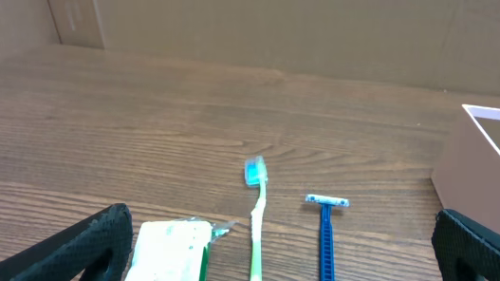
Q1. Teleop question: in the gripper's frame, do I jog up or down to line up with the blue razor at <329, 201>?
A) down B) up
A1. A) down

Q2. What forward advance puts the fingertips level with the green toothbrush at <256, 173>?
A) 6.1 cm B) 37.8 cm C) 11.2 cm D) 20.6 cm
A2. D) 20.6 cm

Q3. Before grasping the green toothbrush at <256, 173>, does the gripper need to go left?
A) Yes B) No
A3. A) Yes

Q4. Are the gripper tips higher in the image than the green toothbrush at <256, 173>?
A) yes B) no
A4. B) no

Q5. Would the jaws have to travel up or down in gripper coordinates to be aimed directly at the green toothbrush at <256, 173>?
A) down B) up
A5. A) down

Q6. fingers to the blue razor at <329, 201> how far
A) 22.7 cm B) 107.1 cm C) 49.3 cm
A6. A) 22.7 cm

